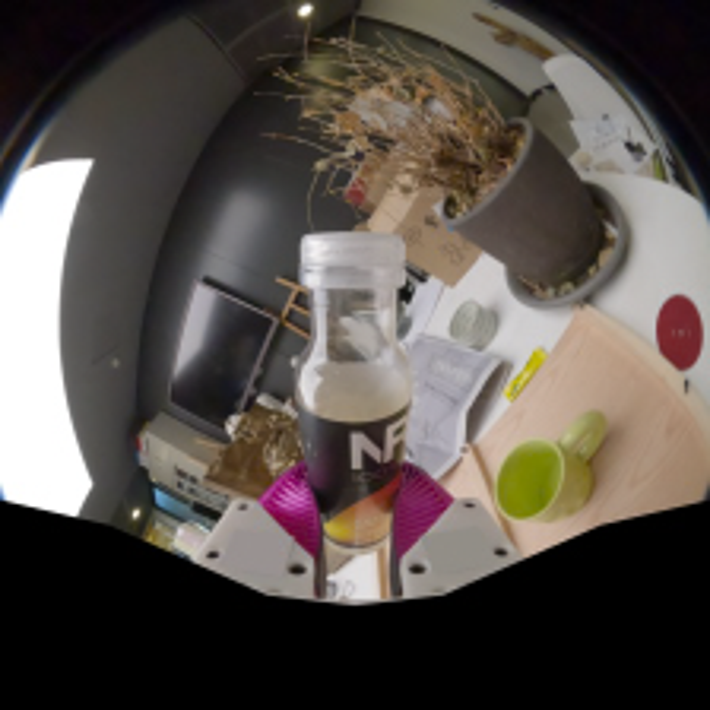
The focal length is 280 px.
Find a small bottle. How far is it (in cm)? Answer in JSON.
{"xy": [353, 378], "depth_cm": 9.4}
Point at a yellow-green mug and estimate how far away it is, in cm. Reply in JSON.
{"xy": [540, 480], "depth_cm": 22.9}
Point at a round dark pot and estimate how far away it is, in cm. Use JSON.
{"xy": [540, 220], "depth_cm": 23.9}
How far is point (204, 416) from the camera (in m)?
2.767
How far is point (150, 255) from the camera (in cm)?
199.0
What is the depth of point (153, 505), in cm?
417.9
